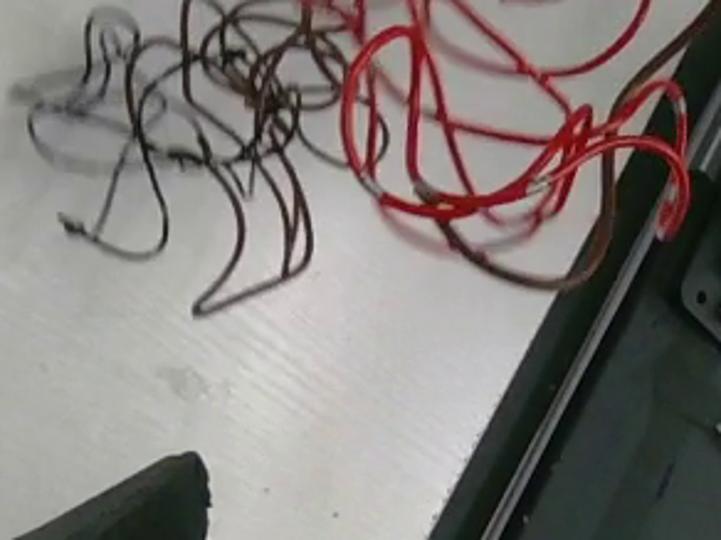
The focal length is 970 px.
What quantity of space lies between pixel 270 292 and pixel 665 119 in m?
0.211

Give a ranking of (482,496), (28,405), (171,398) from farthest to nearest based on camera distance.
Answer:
1. (482,496)
2. (171,398)
3. (28,405)

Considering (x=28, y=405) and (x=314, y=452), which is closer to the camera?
(x=28, y=405)

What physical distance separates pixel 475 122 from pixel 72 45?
0.149 m

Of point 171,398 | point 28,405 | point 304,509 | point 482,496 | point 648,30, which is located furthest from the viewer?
point 648,30

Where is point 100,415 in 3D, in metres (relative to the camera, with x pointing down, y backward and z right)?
(0.046, -0.308, -0.080)

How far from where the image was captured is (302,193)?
343 millimetres

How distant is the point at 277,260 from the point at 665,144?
201 millimetres

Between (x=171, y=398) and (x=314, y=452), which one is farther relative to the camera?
(x=314, y=452)

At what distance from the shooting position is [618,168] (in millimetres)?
419

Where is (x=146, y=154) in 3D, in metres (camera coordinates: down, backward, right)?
(-0.035, -0.318, -0.066)

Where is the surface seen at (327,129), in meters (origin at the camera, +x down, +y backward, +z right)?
(-0.048, -0.349, -0.011)

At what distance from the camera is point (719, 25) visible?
0.454 m

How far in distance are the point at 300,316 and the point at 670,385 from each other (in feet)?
0.615

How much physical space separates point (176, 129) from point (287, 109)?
0.040 m

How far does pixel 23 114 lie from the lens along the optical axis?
11.80 inches

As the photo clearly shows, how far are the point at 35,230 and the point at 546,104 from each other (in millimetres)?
205

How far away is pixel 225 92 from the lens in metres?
0.330

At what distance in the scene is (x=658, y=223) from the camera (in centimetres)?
43.1

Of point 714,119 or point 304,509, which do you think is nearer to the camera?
point 304,509

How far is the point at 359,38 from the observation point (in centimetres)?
35.5

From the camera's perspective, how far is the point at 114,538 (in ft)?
0.377

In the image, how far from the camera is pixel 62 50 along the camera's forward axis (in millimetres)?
306
